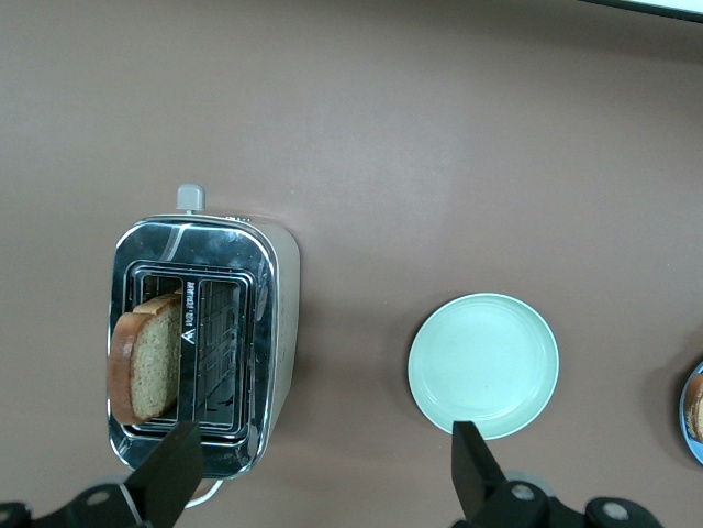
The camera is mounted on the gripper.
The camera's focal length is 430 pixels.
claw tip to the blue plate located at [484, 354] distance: 449 mm
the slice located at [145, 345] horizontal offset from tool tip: 167 mm left
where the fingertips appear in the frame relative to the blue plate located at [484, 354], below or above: below
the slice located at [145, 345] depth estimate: 357 mm
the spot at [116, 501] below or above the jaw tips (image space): below
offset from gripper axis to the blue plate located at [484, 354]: 184 mm right, 88 mm down
